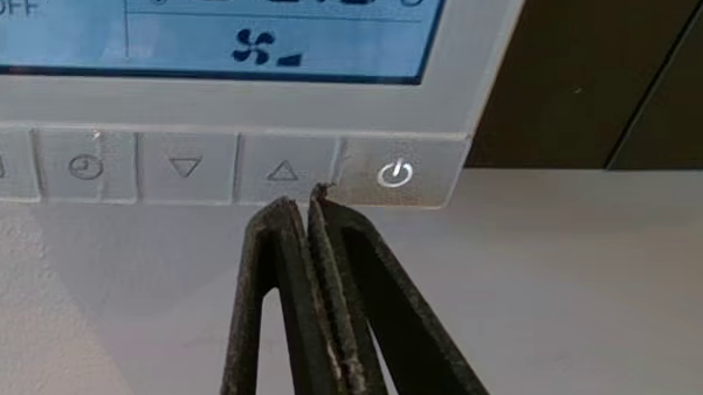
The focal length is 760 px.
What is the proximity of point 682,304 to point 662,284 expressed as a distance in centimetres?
1.1

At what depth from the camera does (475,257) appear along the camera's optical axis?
0.568ft

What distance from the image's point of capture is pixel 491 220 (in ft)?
0.55

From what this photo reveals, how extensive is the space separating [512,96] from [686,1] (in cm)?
2.7

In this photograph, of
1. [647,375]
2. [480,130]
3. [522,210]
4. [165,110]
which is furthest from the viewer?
[647,375]

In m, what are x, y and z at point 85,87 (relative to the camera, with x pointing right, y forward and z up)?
(-0.039, 0.108, 0.017)

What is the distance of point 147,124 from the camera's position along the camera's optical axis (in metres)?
0.12

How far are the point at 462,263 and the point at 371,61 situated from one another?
0.07 meters

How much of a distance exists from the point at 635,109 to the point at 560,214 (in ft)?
0.12

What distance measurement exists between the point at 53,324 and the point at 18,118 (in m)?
0.07

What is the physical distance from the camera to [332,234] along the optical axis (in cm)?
11.7

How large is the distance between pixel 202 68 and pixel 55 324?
86 mm

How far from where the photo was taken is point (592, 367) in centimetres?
20.9

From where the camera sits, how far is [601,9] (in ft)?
0.40

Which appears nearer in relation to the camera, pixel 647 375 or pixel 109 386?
pixel 109 386

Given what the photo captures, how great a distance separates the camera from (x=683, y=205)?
0.17m

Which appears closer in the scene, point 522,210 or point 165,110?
point 165,110

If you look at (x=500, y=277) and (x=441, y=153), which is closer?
(x=441, y=153)

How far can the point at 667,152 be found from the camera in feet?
0.48

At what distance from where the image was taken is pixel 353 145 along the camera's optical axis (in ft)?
0.40

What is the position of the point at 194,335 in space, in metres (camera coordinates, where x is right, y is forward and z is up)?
(-0.037, 0.175, -0.033)

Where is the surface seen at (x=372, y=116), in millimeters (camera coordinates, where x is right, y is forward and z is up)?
(3, 121, 12)

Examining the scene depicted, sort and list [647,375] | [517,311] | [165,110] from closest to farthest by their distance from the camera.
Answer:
1. [165,110]
2. [517,311]
3. [647,375]
